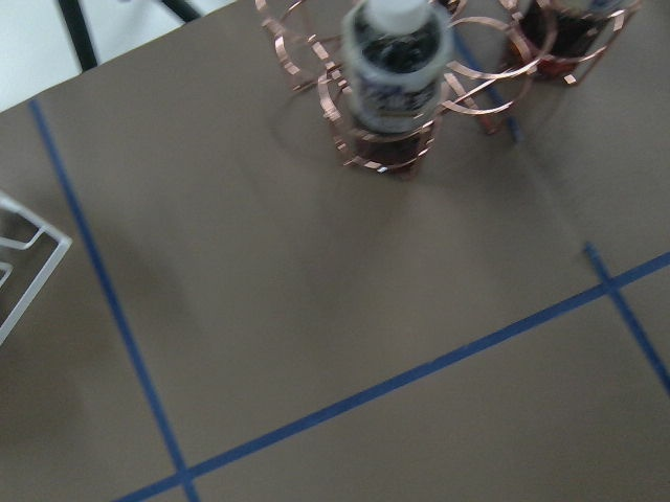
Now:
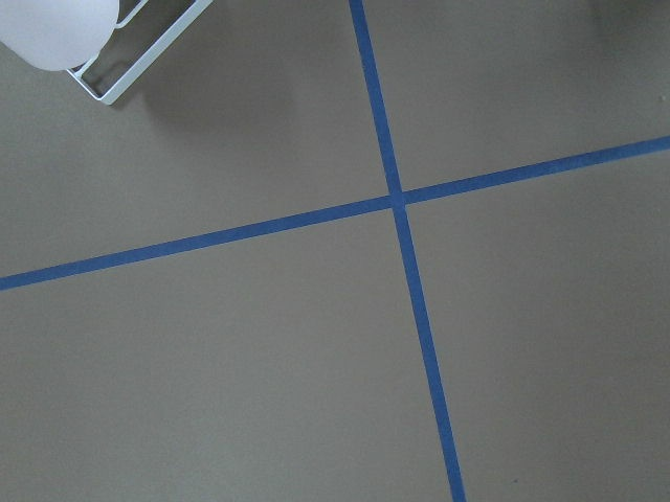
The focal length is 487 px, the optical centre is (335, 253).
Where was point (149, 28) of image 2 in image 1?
out of view
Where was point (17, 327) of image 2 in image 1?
out of view
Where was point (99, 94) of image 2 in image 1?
out of view
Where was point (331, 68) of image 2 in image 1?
[112, 371]
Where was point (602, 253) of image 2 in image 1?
[368, 491]
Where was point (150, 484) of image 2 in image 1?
out of view
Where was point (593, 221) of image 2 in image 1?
[353, 462]
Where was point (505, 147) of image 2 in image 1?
[266, 412]
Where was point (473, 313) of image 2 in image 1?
out of view
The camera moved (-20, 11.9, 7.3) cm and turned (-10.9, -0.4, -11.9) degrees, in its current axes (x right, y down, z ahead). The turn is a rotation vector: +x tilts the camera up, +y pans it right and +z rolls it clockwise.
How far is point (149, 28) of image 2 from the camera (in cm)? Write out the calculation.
In image 1: out of view, so can't triangulate
Depth by eye: about 37.0 cm
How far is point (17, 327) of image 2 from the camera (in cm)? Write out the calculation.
In image 1: out of view, so can't triangulate
Depth by eye: about 38.4 cm
